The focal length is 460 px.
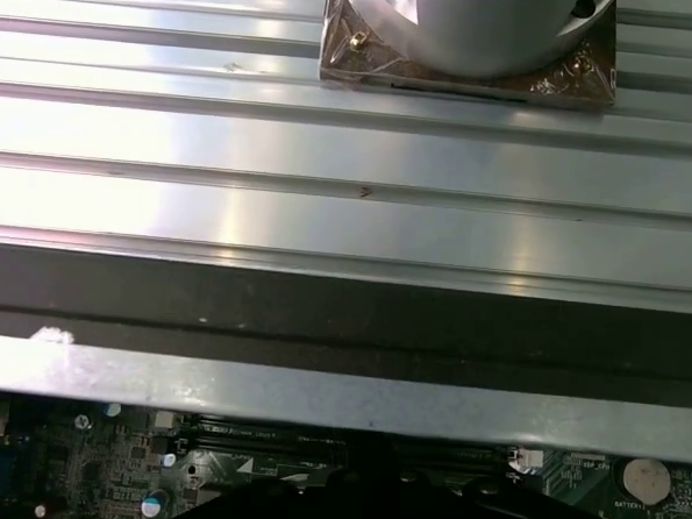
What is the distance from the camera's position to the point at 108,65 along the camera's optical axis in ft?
0.834

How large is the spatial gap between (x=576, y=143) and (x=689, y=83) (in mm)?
77

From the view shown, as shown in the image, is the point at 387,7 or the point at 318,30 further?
the point at 318,30

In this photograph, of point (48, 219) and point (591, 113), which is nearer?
point (48, 219)

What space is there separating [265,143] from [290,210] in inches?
1.56

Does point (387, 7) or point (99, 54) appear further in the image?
point (99, 54)

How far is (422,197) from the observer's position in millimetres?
247

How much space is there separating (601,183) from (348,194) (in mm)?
136

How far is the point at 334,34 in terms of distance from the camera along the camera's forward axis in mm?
252

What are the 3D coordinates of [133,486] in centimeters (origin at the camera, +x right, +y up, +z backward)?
(-9.1, -9.7, -19.2)

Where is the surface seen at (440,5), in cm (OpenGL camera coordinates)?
(4.3, 11.7, -21.3)

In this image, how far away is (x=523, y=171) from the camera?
249mm

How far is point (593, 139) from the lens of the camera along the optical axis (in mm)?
255

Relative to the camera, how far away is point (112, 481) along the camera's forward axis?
0.193 meters

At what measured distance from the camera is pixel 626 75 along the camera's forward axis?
0.263 metres

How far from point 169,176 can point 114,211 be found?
0.108 feet

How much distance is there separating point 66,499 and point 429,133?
24.5 cm

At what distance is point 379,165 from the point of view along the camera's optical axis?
247mm

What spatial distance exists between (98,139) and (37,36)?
74 millimetres

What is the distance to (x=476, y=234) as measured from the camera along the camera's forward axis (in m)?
0.239

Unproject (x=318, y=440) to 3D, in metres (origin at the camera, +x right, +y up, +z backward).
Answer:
(-0.012, -0.078, -0.197)
